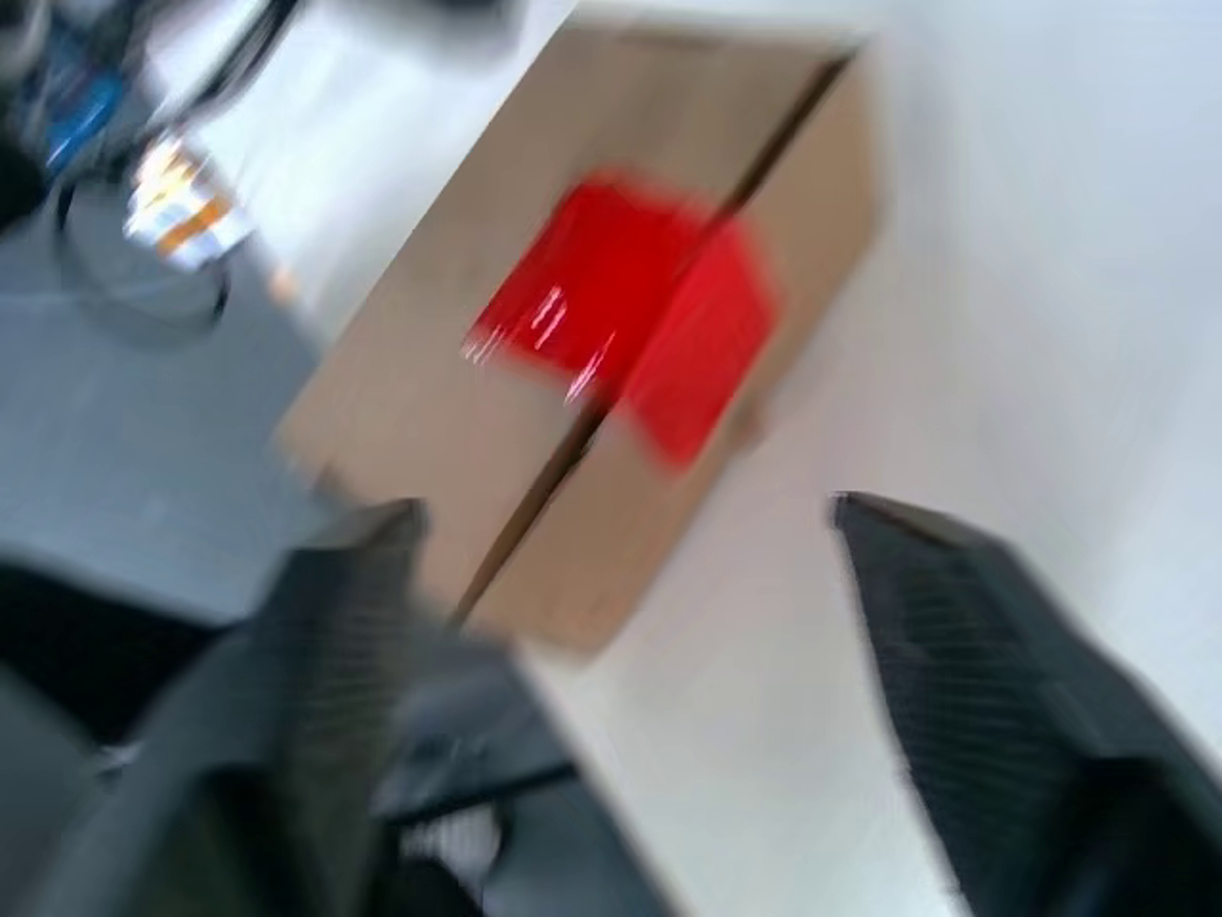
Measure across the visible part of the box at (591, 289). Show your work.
True span ≈ 9.9 cm
Edge pixels: (444, 193), (763, 402)
Span in pixels = sqrt((763 - 444)^2 + (402 - 193)^2) = 381 px
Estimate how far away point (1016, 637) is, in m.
0.064
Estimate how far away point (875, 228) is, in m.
0.201
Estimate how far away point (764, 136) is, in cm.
15.8
